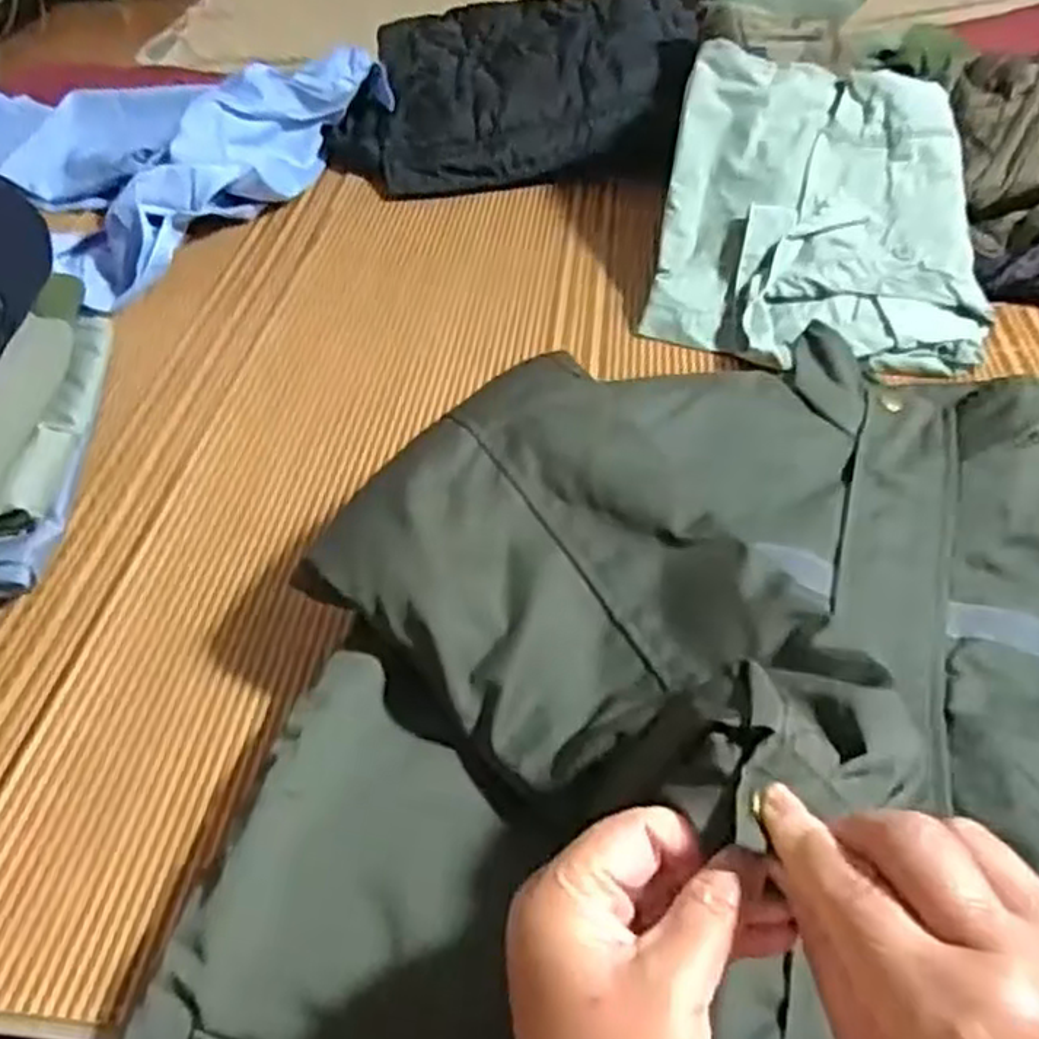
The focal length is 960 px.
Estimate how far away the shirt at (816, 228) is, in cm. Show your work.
Edge pixels: (642, 312), (994, 315)
Real size ≈ 30.0 cm
Size in pixels = √((994 - 642)² + (315 - 312)²) = 352 px
Distance from the camera = focal length · real size / size in pixels = 960 · 30.0 / 352 = 81.8 cm
